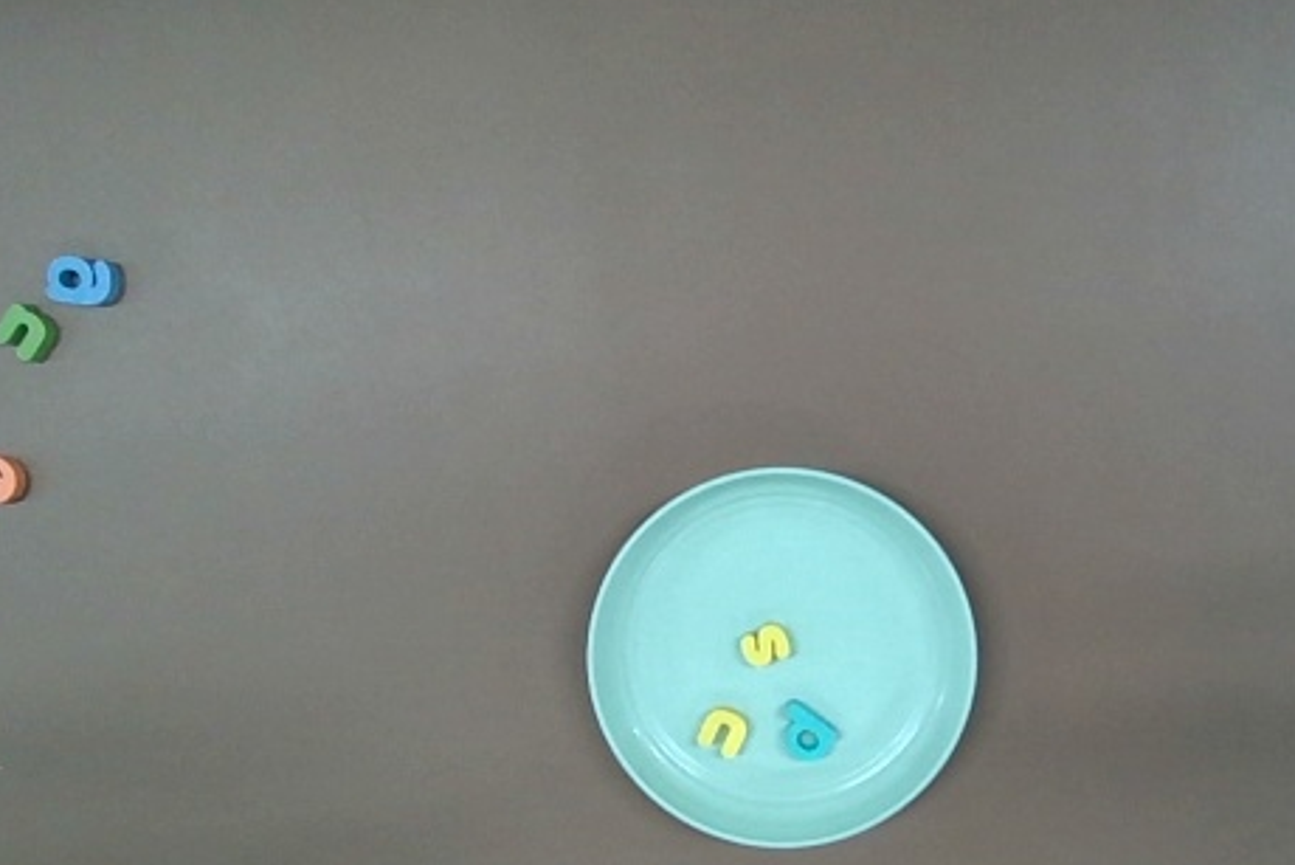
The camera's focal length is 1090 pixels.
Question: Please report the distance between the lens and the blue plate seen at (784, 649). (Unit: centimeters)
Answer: The blue plate seen at (784, 649) sits about 56.9 cm away.

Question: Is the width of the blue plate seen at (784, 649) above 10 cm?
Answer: Yep

